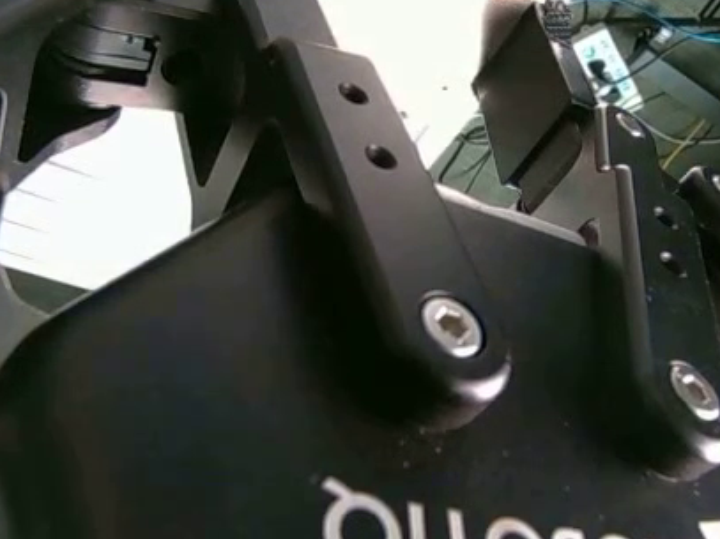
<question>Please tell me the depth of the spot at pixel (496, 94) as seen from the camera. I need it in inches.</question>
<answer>6 in</answer>
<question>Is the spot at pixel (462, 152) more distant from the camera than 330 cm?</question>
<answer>no</answer>
